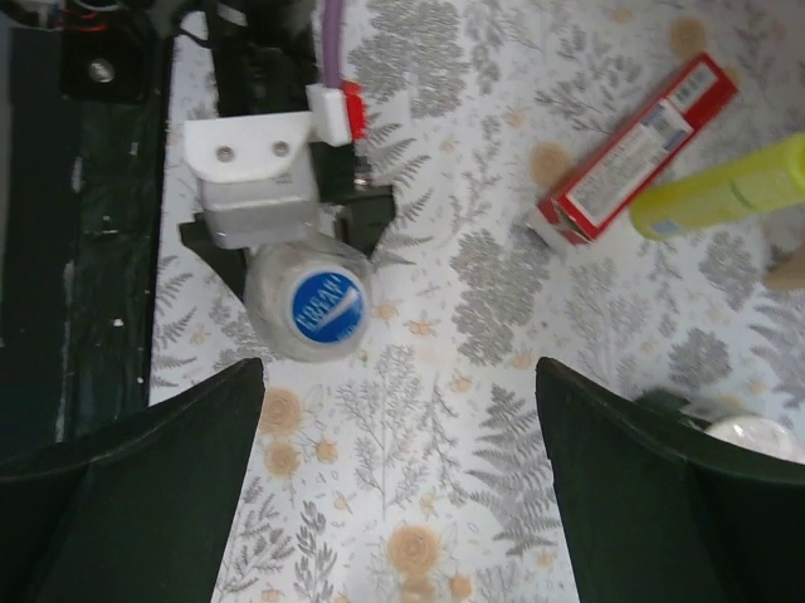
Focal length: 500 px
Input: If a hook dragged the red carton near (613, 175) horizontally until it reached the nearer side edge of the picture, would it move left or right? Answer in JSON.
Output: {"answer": "right"}
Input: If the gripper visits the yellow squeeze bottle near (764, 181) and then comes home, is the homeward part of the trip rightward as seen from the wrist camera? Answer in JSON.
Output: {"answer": "no"}
